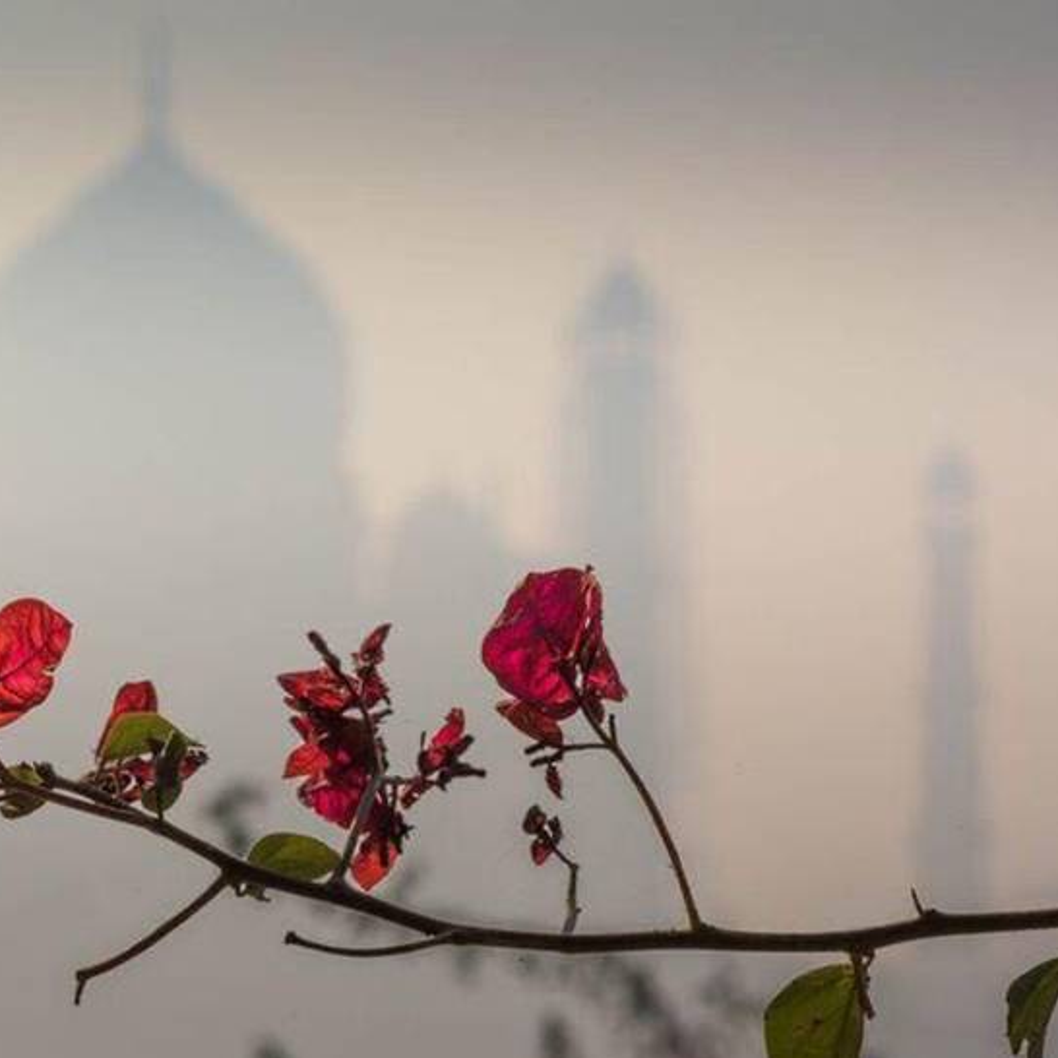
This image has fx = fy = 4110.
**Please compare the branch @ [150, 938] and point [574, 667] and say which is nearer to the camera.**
The branch @ [150, 938].

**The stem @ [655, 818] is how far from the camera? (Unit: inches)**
30.4 inches.

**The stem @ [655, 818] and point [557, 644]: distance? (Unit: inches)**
2.6 inches.

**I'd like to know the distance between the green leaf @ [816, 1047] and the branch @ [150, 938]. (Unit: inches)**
6.2 inches.

